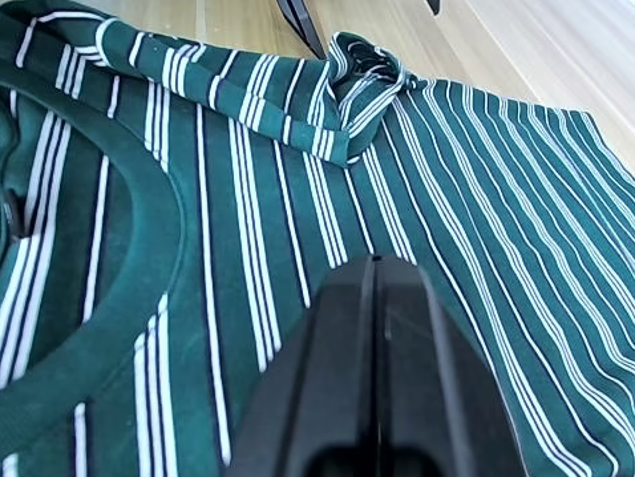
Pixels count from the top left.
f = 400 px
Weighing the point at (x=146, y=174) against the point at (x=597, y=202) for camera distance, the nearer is the point at (x=146, y=174).
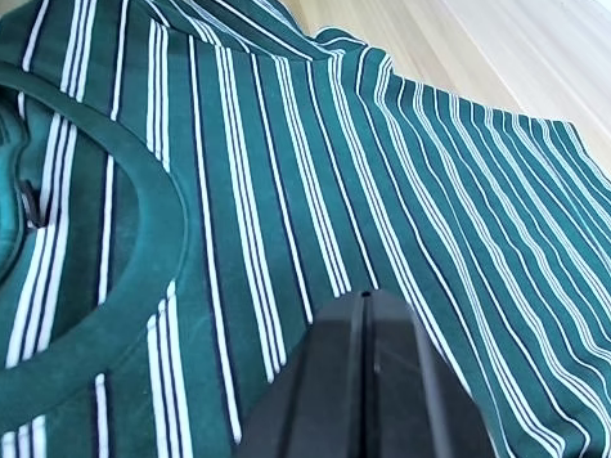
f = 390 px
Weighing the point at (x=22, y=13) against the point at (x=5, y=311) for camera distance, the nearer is the point at (x=5, y=311).
